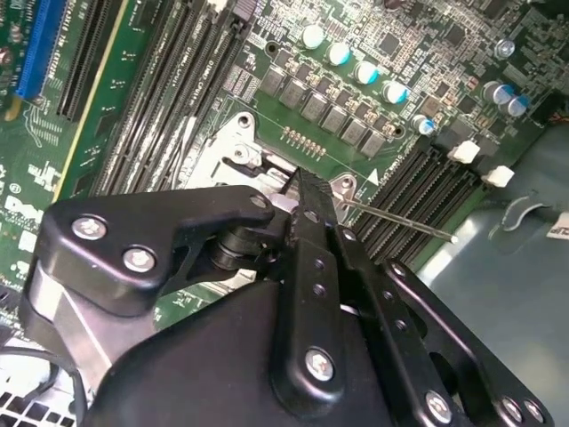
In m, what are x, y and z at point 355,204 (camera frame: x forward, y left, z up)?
(0.175, -0.036, 0.003)

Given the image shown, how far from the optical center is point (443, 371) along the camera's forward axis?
0.331 feet

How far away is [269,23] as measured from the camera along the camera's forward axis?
0.143 meters

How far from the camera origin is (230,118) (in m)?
0.158

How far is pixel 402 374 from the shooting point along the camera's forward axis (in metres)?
0.071

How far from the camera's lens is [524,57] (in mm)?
147

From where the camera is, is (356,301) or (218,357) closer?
(218,357)

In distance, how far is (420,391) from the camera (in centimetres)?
6.8

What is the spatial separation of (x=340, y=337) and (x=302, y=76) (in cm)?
11.4

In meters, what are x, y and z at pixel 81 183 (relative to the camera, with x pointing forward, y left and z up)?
(0.155, 0.089, 0.012)

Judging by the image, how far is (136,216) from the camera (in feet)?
0.264

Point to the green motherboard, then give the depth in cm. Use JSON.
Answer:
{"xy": [27, 178], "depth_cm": 17.3}

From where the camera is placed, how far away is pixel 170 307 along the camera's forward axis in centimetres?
20.6

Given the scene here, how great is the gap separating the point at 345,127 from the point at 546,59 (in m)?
0.089

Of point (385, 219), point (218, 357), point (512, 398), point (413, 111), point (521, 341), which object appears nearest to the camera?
point (218, 357)

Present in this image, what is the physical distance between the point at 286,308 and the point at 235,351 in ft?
0.050

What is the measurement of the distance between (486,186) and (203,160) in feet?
0.431
